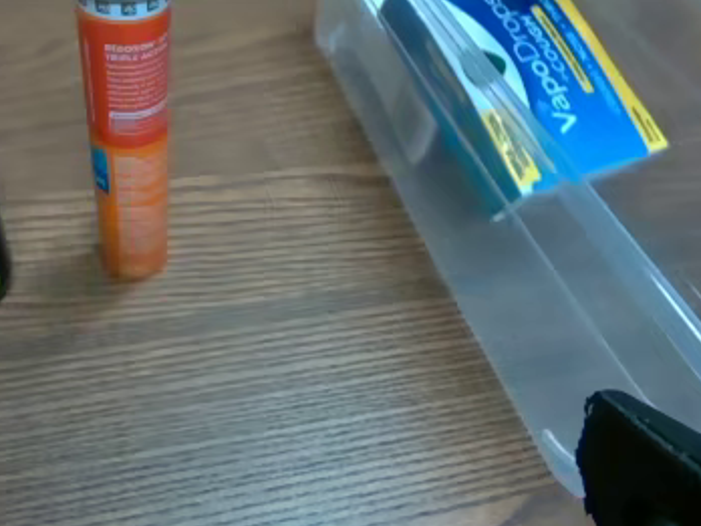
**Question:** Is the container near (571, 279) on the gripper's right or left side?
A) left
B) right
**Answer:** B) right

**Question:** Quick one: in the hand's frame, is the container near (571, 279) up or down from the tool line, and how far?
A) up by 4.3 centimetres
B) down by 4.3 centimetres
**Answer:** B) down by 4.3 centimetres

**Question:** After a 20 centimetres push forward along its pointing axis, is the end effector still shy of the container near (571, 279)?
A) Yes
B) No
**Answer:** B) No

